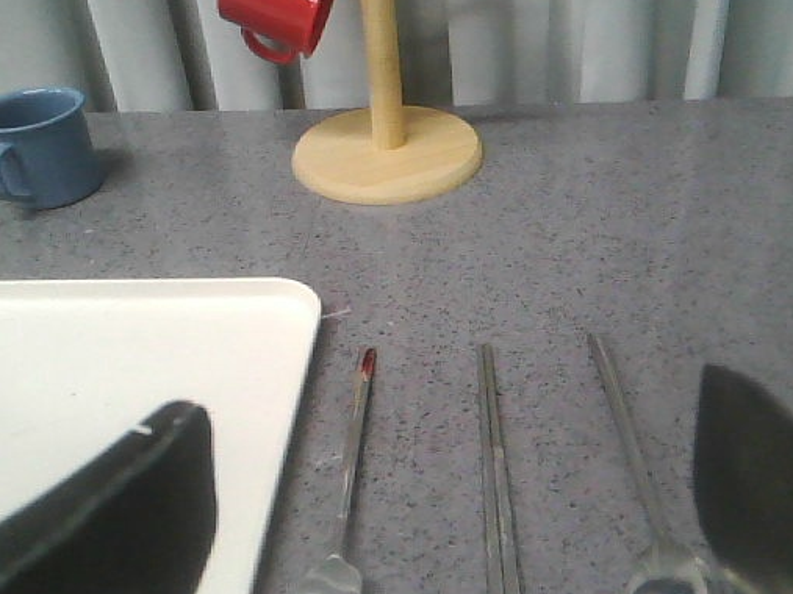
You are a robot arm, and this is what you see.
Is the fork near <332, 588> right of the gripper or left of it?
Left.
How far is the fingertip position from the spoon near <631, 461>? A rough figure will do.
About 257 mm.
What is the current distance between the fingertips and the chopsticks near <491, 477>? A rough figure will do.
About 243 mm.
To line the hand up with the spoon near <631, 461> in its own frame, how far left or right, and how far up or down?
80 mm right, 146 mm down.
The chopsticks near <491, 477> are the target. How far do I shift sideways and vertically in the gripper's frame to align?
17 mm right, 151 mm down.
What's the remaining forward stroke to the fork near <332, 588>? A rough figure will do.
About 140 mm.
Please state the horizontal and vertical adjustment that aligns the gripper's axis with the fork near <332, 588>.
48 mm left, 166 mm down.
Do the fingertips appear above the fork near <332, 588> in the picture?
Yes.
